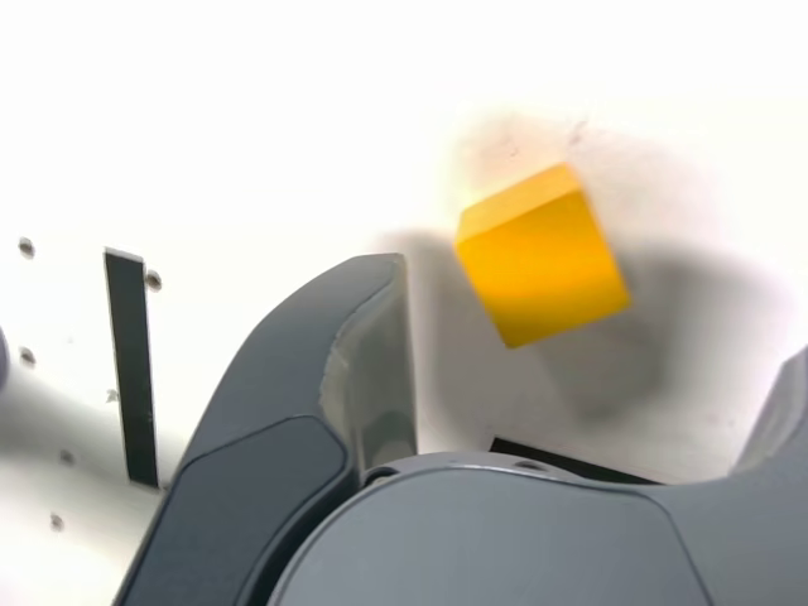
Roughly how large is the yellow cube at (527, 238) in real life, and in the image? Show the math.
Actual size ≈ 5.1 cm
Endpoints: (505, 189), (568, 327)
Size in pixels = √((568 − 505)² + (327 − 189)²) = 152 px
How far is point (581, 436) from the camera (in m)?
0.215
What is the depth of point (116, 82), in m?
0.184
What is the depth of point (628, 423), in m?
0.208
